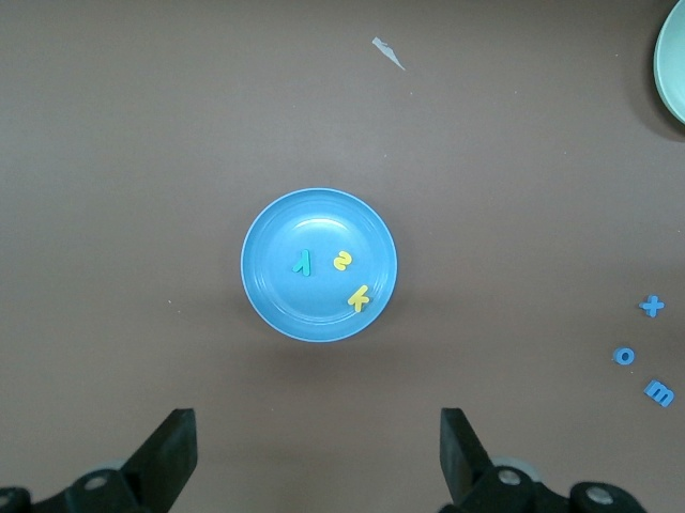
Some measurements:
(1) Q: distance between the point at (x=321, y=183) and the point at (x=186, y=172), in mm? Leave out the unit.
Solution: 175
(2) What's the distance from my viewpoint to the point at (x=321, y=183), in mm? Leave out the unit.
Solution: 541
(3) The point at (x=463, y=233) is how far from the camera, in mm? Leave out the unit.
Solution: 553
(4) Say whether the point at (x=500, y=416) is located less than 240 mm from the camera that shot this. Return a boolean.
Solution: false
